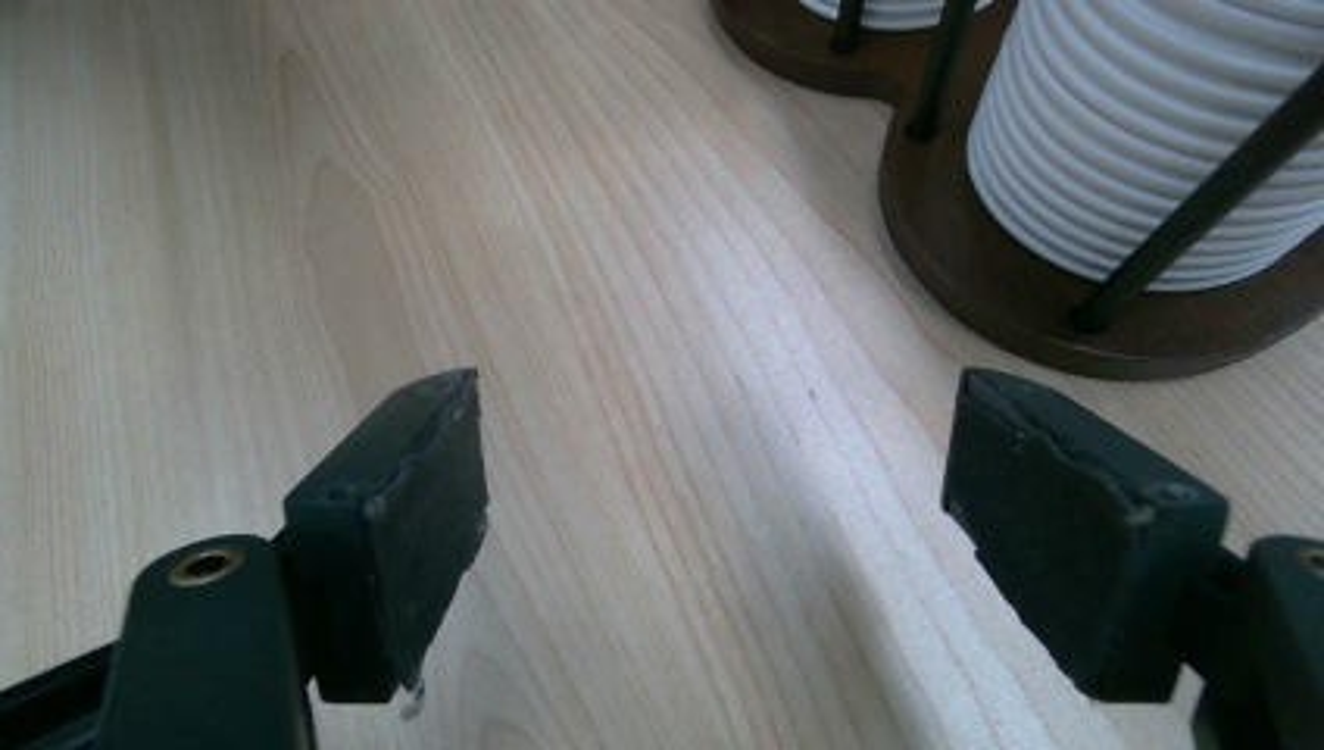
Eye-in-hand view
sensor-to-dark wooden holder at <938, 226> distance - 6.5 inches
